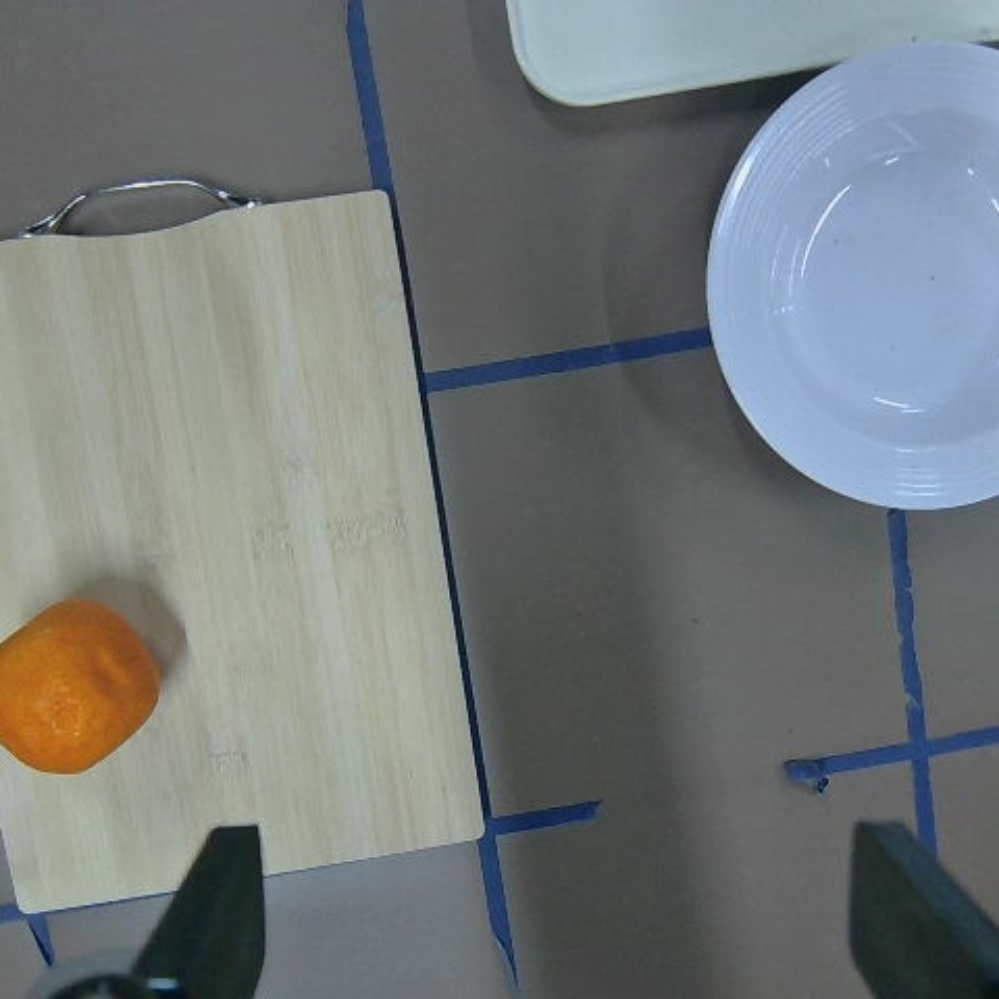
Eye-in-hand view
If the plate located at [923, 244] were picked up and set down at the orange located at [63, 692], it would have traveled across the image to the left.
The answer for where the plate located at [923, 244] is vertically in the image relative to the orange located at [63, 692] is up.
